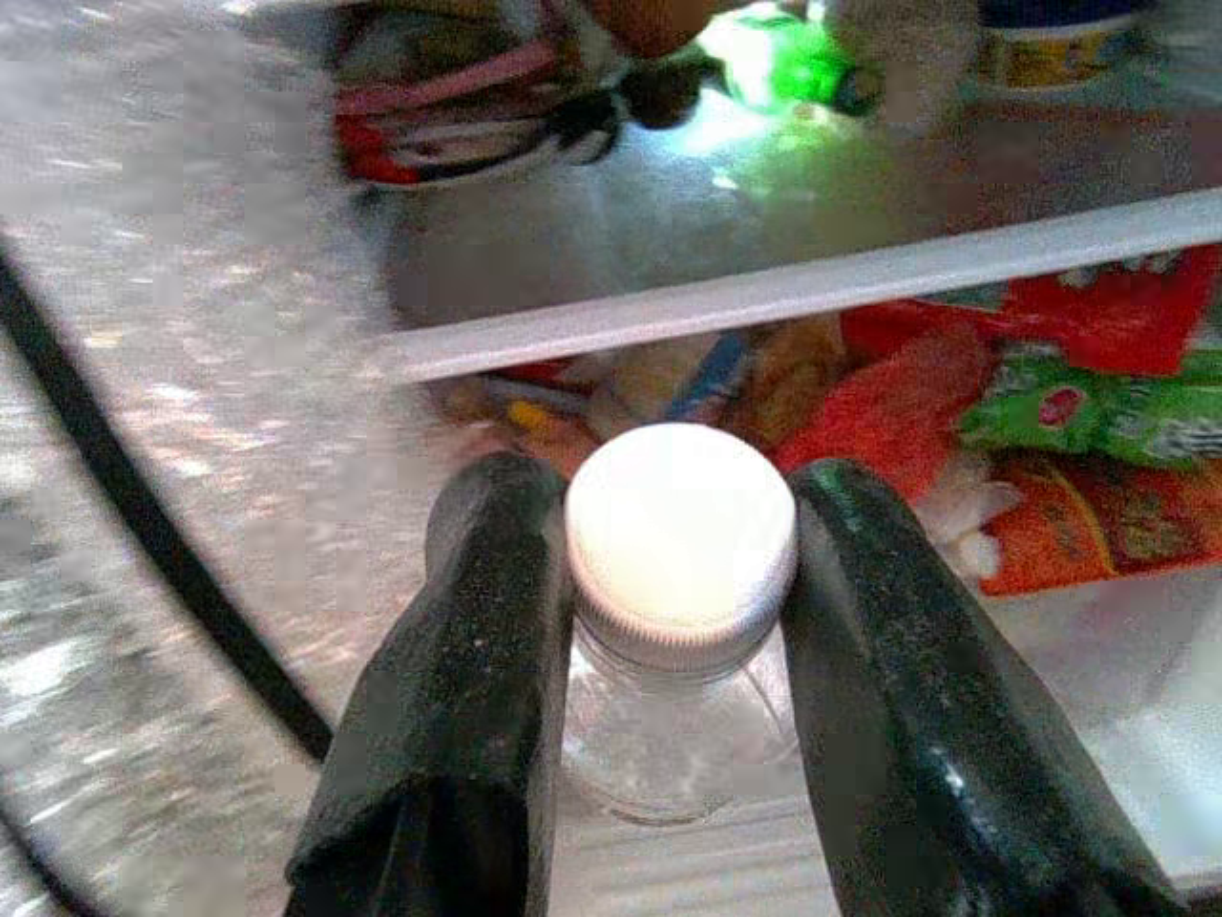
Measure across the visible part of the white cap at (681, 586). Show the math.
Actual size ≈ 3.1 cm
Opposite edges: (681, 423), (681, 677)
Size in the image = 677 - 423 = 254 px
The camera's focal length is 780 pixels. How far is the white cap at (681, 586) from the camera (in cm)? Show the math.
Distance from the camera = focal length × actual size / size in the image = 780 × 3.1 / 254 = 9.5 cm
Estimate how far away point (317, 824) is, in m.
0.059
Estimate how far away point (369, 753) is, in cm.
6.0
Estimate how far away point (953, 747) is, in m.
0.057
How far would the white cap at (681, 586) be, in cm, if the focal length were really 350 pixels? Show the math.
Distance from the camera = focal length × actual size / size in the image = 350 × 3.1 / 254 = 4.3 cm
